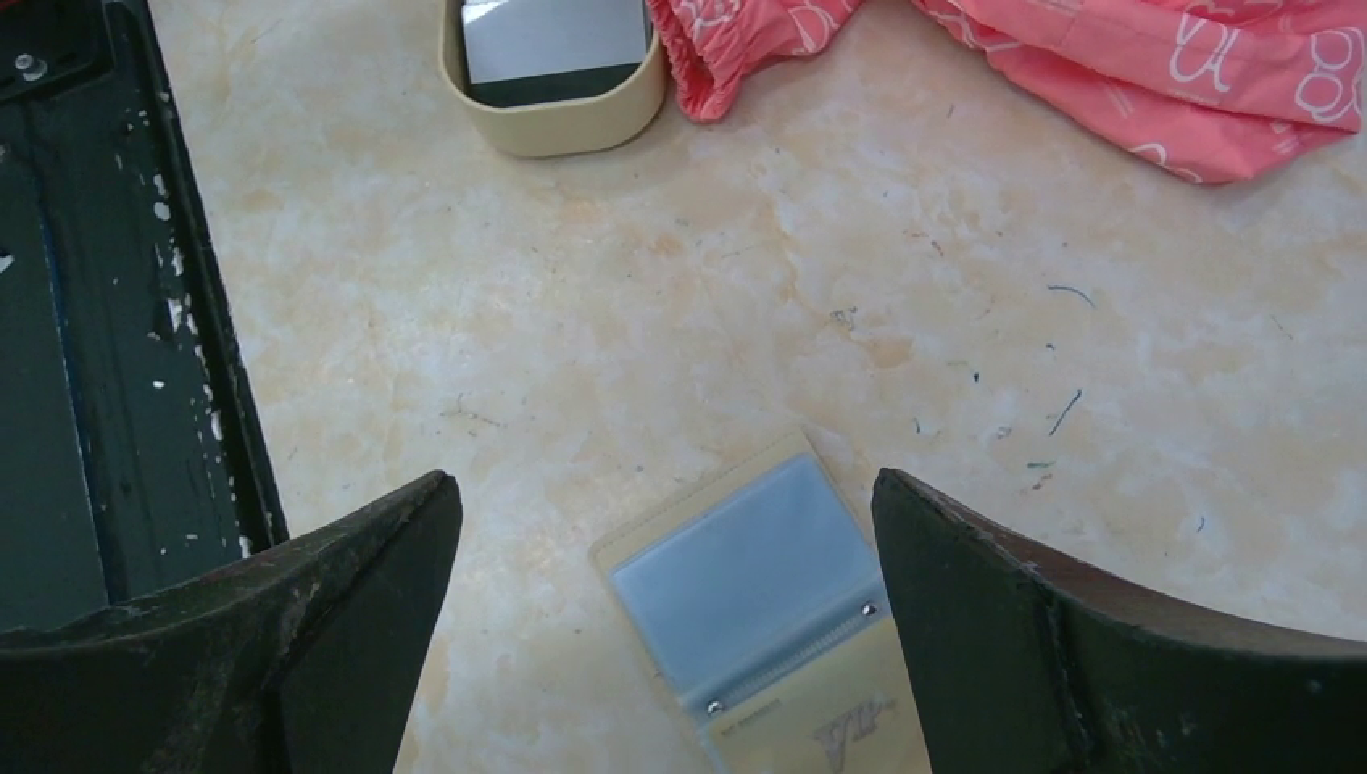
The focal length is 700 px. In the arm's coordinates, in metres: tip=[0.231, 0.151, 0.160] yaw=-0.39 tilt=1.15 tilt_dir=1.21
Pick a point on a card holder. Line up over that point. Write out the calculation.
Card holder: at (742, 579)
Spot straight below the gripper: (692, 538)
Offset right in the picture ≈ 0.019 m
Offset up in the picture ≈ -0.016 m
Picture right, in the arm's axes = (cos(yaw), sin(yaw)) = (cos(-0.39), sin(-0.39)) = (0.925, -0.380)
Picture up, in the arm's axes = (-sin(yaw), cos(yaw)) = (0.380, 0.925)
Move = offset right * picture right + offset up * picture up = 0.019 * (0.925, -0.380) + (-0.016) * (0.380, 0.925) = (0.011, -0.022) m
Target = tip + move = (0.231, 0.151) + (0.011, -0.022) = (0.242, 0.129) m
Length of the move = sqrt(0.011^2 + (-0.022)^2) = 0.025 m
Lined up before moving (within 0.02 m)? 0.025 >= 0.02, so no
